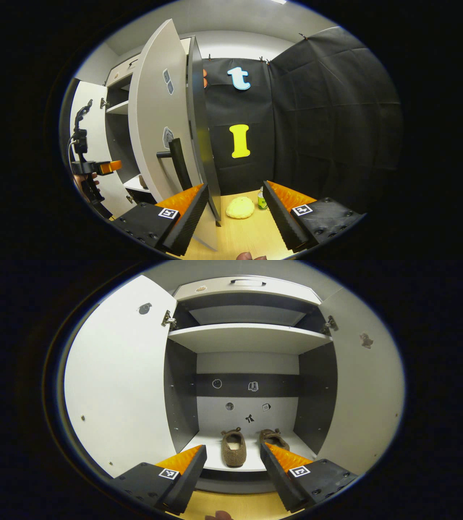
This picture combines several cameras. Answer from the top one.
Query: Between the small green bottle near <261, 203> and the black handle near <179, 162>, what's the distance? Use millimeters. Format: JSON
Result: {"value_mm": 701}
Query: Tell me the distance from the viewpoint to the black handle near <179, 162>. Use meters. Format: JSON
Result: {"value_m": 0.136}
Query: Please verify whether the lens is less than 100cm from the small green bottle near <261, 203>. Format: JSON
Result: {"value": true}
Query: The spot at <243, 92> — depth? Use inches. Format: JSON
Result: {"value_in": 40.0}
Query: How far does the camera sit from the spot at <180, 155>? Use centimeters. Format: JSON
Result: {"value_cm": 14.1}
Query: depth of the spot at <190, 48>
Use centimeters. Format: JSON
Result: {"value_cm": 32.3}
